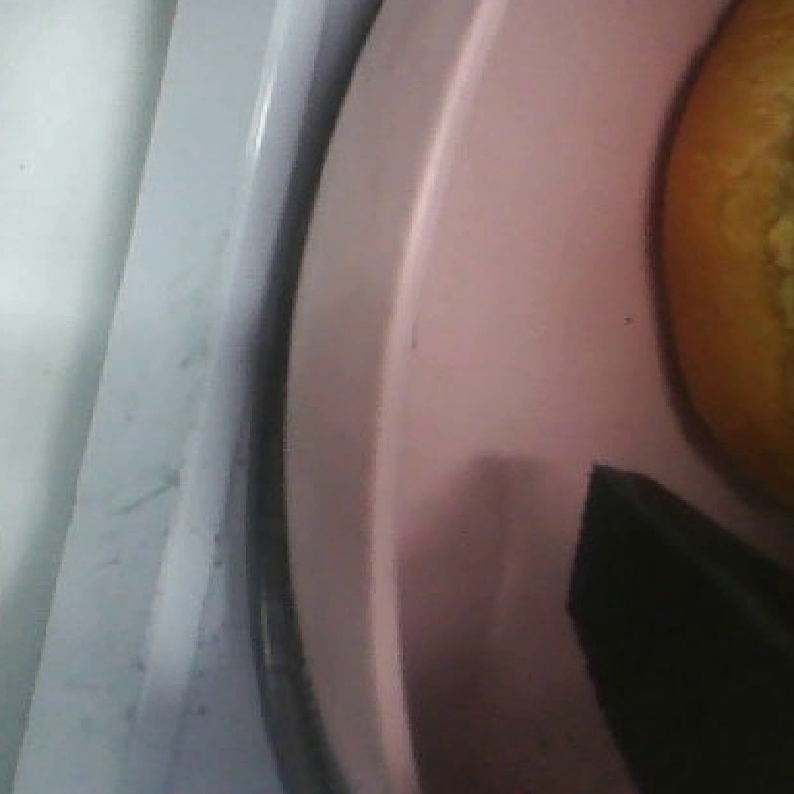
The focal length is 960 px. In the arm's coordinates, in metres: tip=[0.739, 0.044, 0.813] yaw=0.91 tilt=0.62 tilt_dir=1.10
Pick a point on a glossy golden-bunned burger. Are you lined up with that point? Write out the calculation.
Glossy golden-bunned burger: at (787, 235)
Going straight down, the gripper lands at: (59, 386)
Error right in the picture ≈ 0.088 m
Error up in the picture ≈ 0.032 m
Picture right, in the arm's axes = (cos(yaw), sin(yaw)) = (cos(0.91), sin(0.91)) = (0.614, 0.790)
Picture up, in the arm's axes = (-sin(yaw), cos(yaw)) = (-0.790, 0.614)
Move = error right × picture right + error up × picture up = 0.088 × (0.614, 0.790) + 0.032 × (-0.790, 0.614) = (0.029, 0.089) m
Target = tip + move = (0.739, 0.044) + (0.029, 0.089) = (0.768, 0.133) m
Distance to move = √(0.029² + 0.089²) = 0.094 m
Lined up (within 0.02 m)? 0.094 ≥ 0.02, so no
